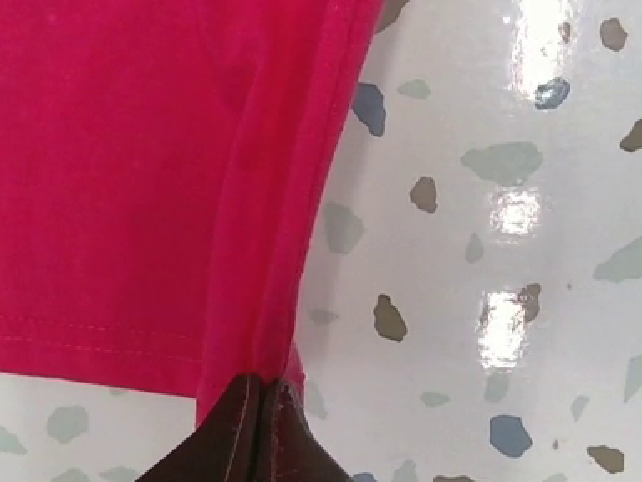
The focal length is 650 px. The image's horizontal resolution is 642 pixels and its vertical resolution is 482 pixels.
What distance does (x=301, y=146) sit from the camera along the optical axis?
177 mm

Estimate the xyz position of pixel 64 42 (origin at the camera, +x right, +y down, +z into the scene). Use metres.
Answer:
(-0.070, -0.054, 0.178)

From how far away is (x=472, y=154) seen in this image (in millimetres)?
183

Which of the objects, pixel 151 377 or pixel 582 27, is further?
pixel 151 377

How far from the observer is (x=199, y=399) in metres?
0.198

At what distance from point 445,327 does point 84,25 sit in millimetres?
132

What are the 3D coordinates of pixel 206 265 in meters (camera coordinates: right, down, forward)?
(-0.033, 0.007, 0.189)

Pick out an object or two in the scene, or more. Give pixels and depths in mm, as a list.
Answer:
- cloth (39, 128): 183 mm

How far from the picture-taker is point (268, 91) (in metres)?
0.174

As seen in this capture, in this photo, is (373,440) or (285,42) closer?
(285,42)

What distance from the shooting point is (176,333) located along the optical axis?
194mm

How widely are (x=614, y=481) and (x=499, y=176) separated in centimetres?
10.5

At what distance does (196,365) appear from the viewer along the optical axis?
196 millimetres

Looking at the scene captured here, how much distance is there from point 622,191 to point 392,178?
0.210 ft

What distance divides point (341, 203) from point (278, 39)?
47mm

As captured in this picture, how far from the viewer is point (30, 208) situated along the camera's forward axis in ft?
0.616

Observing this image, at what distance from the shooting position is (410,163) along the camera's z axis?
0.185m
